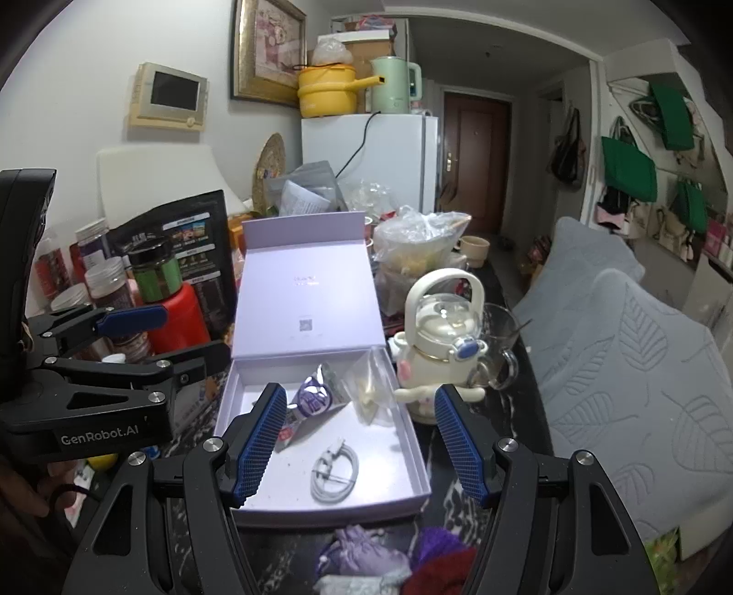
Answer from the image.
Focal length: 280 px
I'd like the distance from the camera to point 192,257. 40.8 centimetres.
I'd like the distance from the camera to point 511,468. 6.5 centimetres.
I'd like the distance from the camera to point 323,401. 34.0 centimetres.
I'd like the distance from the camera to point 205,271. 42.3 centimetres.
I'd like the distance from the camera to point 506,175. 302.5 centimetres.
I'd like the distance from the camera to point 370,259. 52.8 centimetres.
